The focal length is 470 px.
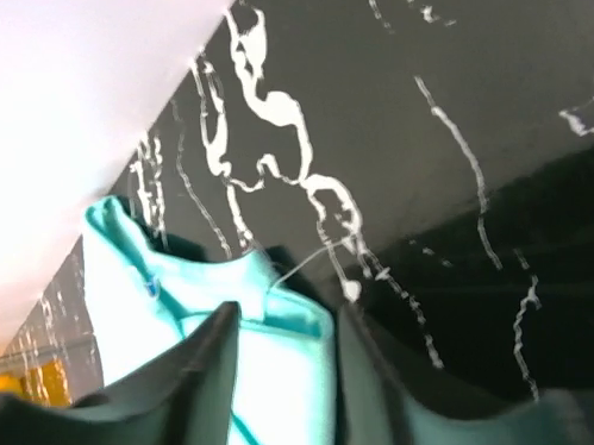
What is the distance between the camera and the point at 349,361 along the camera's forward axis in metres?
0.121

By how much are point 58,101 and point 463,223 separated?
7.15 inches

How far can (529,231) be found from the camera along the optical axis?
0.354ft

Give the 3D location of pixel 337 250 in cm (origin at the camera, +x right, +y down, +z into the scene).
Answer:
(1.3, 0.9, 15.6)

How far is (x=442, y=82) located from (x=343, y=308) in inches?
2.65

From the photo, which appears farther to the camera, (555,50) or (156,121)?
(156,121)

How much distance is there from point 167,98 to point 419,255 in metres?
0.159

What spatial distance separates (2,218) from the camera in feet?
0.995

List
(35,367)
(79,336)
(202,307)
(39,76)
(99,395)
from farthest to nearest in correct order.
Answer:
(35,367), (79,336), (202,307), (39,76), (99,395)

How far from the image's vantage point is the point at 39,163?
10.01 inches

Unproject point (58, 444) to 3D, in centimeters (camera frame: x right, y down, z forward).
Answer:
(-2.1, 2.0, 3.9)

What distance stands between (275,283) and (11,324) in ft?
2.046

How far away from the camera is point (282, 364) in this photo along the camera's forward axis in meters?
0.168

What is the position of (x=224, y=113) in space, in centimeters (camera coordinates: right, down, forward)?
(-3.1, -4.6, 19.9)

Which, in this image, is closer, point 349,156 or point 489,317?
point 489,317

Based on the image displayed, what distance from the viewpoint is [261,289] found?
0.596 feet

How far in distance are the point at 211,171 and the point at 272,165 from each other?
0.045 meters

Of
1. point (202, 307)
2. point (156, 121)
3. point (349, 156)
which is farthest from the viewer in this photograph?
point (156, 121)

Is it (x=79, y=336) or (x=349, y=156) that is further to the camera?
(x=79, y=336)

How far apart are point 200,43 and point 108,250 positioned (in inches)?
5.89

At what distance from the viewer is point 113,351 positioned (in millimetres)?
314

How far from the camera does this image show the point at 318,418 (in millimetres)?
161

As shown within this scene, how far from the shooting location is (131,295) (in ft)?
0.894
